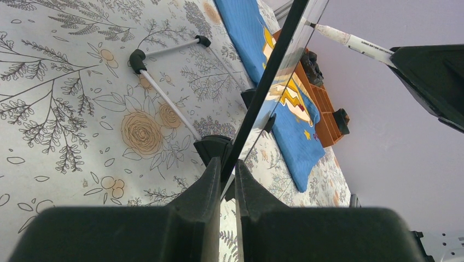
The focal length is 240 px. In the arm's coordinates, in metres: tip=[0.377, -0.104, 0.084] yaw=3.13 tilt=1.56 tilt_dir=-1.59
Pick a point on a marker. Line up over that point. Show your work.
Marker: at (357, 43)
Going straight down, the gripper lands at: (156, 194)
Error right in the picture ≈ 0.044 m
Error up in the picture ≈ 0.097 m
Picture right, in the arm's axes = (cos(yaw), sin(yaw)) = (cos(3.13), sin(3.13)) = (-1.000, 0.012)
Picture up, in the arm's axes = (-sin(yaw), cos(yaw)) = (-0.012, -1.000)
Move = error right × picture right + error up × picture up = 0.044 × (-1.000, 0.012) + 0.097 × (-0.012, -1.000) = (-0.045, -0.096) m
Goal = tip + move = (0.377, -0.104) + (-0.045, -0.096) = (0.332, -0.200) m
Length of the move = √((-0.045)² + (-0.096)²) = 0.106 m
Lined up already (within 0.02 m)? 0.106 ≥ 0.02, so no
